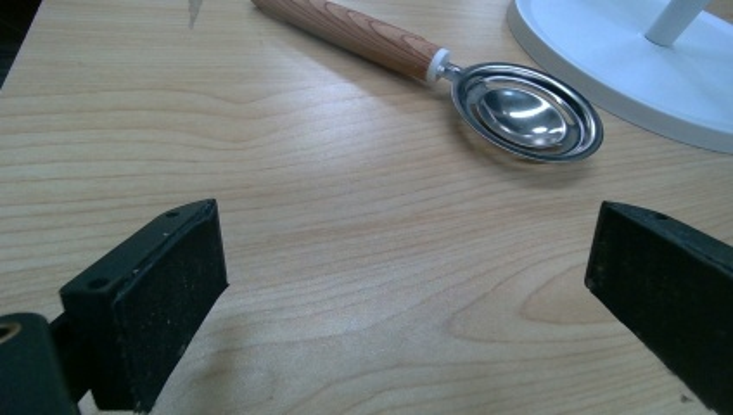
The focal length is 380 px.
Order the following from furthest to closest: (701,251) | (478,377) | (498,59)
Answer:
(498,59) → (478,377) → (701,251)

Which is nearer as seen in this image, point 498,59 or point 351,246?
point 351,246

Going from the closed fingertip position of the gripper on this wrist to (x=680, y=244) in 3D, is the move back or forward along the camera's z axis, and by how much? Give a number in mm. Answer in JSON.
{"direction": "back", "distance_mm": 46}

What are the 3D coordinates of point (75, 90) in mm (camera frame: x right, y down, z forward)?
(-122, -49, 155)

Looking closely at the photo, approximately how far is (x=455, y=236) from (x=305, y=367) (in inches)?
2.79

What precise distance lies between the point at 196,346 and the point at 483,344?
8.4 centimetres

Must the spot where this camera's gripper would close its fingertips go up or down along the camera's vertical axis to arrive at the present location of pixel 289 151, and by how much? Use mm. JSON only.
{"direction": "up", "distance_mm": 30}

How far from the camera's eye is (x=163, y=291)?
6.5 cm

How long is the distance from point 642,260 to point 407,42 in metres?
0.148

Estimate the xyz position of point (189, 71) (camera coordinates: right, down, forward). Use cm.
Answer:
(-8.3, -6.4, 17.5)

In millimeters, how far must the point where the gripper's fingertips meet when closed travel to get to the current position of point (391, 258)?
19

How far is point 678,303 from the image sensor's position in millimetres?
69

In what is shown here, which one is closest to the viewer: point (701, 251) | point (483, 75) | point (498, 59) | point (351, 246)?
point (701, 251)

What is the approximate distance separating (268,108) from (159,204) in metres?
0.065

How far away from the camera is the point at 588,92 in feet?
0.703

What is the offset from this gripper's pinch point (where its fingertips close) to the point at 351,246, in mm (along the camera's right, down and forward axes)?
(-15, 6, 17)

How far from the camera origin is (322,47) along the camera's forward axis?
0.675 feet

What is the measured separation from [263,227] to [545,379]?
0.102 meters

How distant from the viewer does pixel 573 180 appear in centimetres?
17.1

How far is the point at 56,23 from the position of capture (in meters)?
0.182

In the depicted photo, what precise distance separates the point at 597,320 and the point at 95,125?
0.199 meters

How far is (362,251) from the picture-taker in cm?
13.0

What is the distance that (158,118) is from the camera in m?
0.153

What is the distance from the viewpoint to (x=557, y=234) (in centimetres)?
14.9

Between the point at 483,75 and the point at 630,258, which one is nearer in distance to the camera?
the point at 630,258

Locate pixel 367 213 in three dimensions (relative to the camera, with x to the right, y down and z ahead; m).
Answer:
(0.000, 0.002, 0.140)

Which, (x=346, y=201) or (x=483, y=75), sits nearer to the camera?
(x=346, y=201)
